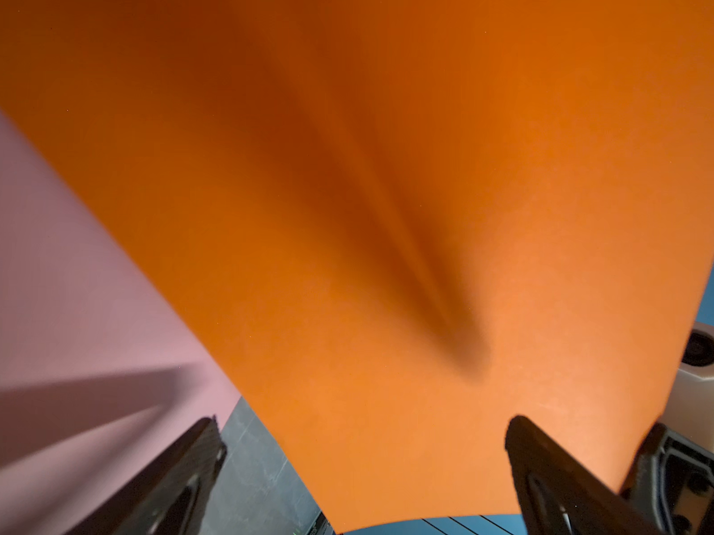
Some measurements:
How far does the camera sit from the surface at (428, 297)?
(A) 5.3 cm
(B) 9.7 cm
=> (B)
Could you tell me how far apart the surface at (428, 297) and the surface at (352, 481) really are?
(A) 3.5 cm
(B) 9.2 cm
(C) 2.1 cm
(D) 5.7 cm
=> (B)
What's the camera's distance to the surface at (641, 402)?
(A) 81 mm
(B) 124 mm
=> (B)
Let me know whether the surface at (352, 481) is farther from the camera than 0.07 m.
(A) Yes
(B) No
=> (A)
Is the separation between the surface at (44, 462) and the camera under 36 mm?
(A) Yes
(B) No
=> (B)
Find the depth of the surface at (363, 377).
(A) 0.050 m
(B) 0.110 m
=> (B)
